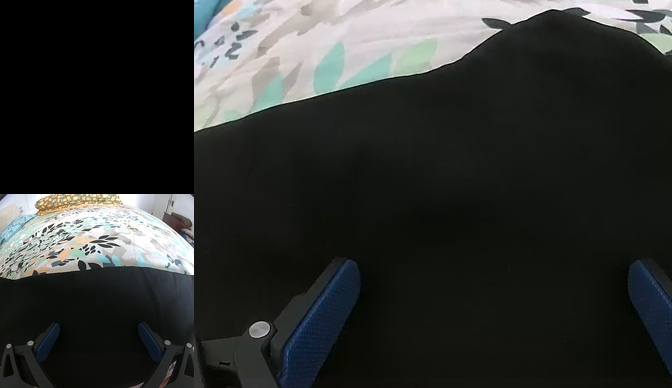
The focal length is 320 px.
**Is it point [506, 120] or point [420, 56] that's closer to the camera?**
point [506, 120]

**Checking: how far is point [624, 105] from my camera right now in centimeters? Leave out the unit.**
10.4

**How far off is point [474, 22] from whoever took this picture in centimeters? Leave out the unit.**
17.8

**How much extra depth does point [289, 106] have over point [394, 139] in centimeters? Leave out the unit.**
2.7

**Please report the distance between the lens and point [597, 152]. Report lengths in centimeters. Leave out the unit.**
10.2

